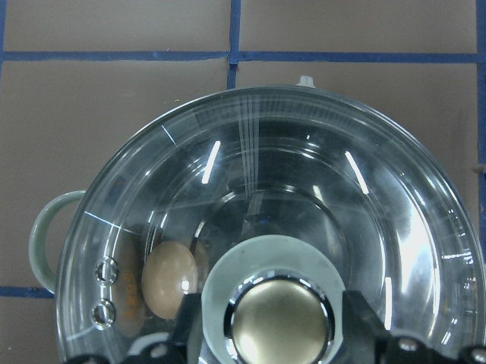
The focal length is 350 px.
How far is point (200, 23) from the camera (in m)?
0.35
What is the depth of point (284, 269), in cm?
14.3
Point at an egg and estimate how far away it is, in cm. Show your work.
Position in the image: (169, 274)
Endpoints: (146, 304), (189, 250)
Size in pixels = sqrt((189 - 146)^2 + (304 - 250)^2) = 69 px
True size ≈ 4.3 cm
Distance = focal length * true size / size in pixels = 350 * 4.3 / 69 = 21.8 cm
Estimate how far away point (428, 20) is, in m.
0.34
